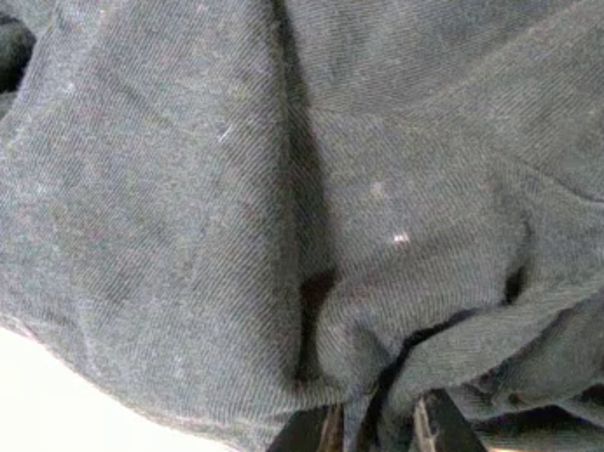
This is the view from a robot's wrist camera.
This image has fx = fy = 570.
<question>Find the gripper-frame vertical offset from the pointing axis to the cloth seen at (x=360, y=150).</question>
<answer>3.8 cm up</answer>
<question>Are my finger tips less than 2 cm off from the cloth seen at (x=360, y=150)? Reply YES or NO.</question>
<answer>NO</answer>
